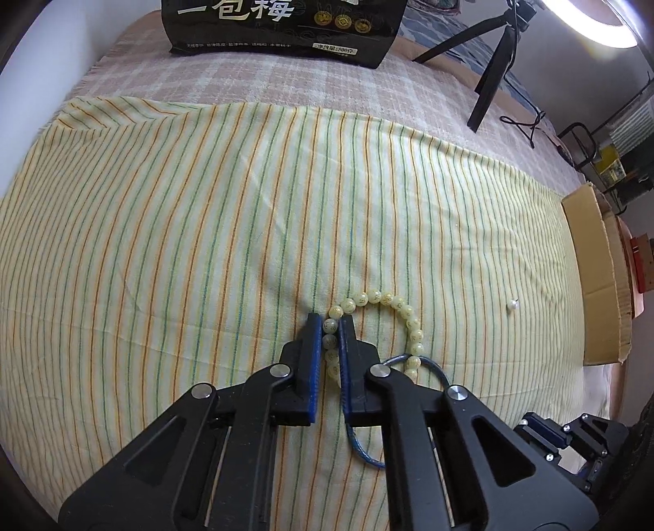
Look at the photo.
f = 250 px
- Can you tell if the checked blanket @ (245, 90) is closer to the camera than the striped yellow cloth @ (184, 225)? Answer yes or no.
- no
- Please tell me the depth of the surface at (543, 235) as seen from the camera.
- 20.1 centimeters or so.
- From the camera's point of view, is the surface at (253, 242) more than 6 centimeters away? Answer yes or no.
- yes
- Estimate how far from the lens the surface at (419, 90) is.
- 22.1 centimeters or so.
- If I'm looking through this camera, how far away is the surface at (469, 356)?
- Its depth is about 13.7 centimeters.
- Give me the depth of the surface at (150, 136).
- Somewhere near 12.2 centimeters.
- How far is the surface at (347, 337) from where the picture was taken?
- About 10.0 centimeters.
